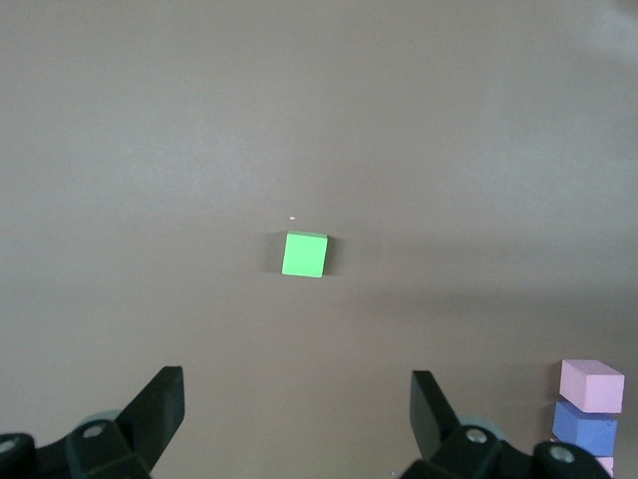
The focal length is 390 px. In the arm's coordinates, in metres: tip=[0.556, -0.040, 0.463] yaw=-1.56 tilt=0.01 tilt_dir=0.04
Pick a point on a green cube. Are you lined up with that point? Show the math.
Green cube: at (304, 256)
Going straight down, the gripper lands at: (315, 263)
Gap right in the image ≈ -0.016 m
Gap up in the image ≈ 0.010 m
Image right, in the arm's axes = (cos(yaw), sin(yaw)) = (cos(-1.56), sin(-1.56)) = (0.011, -1.000)
Image up, in the arm's axes = (-sin(yaw), cos(yaw)) = (1.000, 0.011)
Move = gap right · image right + gap up · image up = -0.016 · (0.011, -1.000) + 0.010 · (1.000, 0.011) = (0.010, 0.016) m
New position = tip + move = (0.556, -0.040) + (0.010, 0.016) = (0.566, -0.024) m
Length of the move = √(0.010² + 0.016²) = 0.019 m
Lined up (within 0.02 m)? 0.019 < 0.02, so yes
